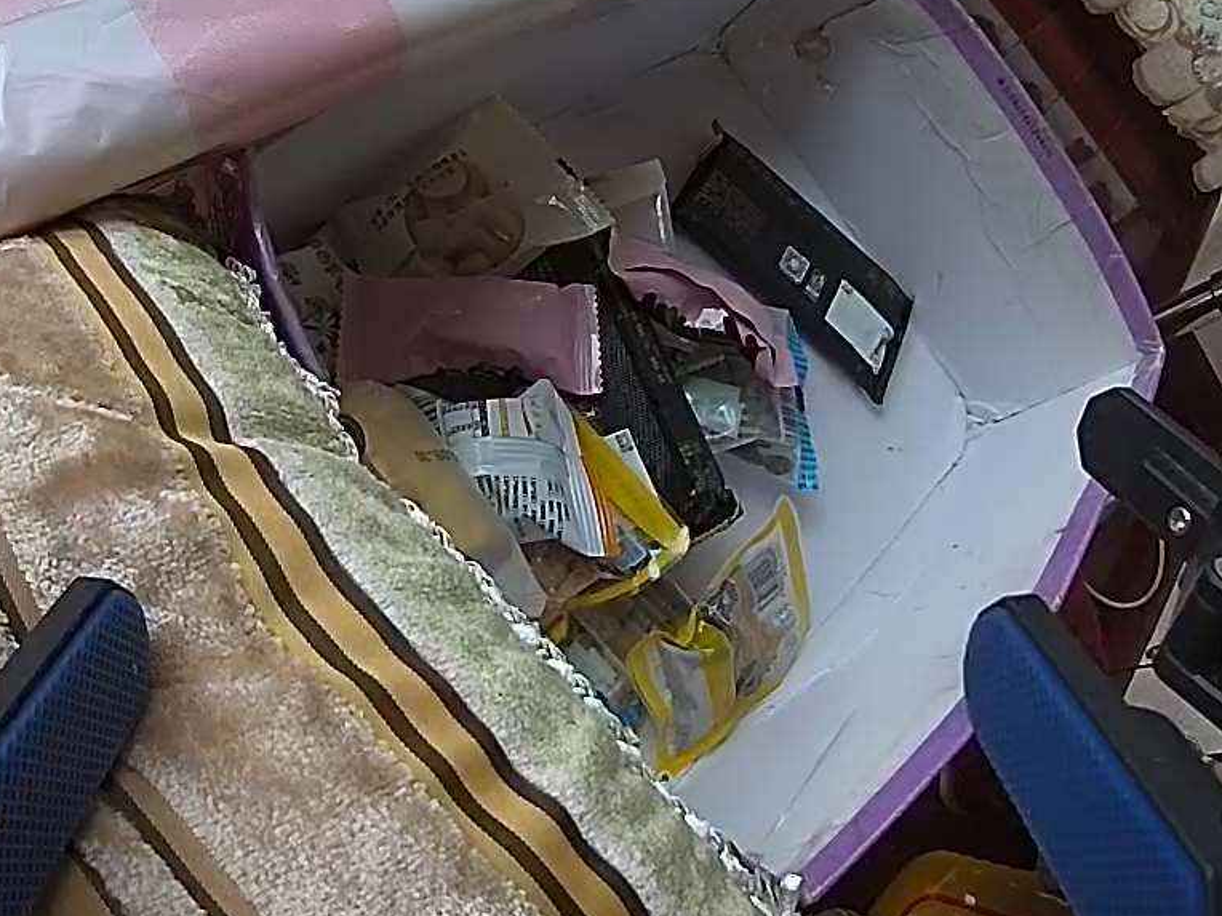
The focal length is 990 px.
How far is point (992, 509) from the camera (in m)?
0.382
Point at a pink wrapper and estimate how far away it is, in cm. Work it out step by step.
Pixel: (469, 330)
Edge pixels: (342, 327), (599, 338)
Span in the image = sqrt((599 - 342)^2 + (338 - 327)^2) = 257 px
Real span ≈ 8.2 cm
Depth = focal length * real span / span in the image = 990 * 8.2 / 257 = 31.6 cm
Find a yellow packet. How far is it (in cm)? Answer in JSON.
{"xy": [733, 633], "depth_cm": 32.5}
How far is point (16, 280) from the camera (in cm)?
14.3
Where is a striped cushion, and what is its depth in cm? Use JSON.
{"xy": [253, 729], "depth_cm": 9.7}
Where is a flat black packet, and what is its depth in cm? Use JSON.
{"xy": [797, 266], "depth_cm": 42.1}
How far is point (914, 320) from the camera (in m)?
0.464
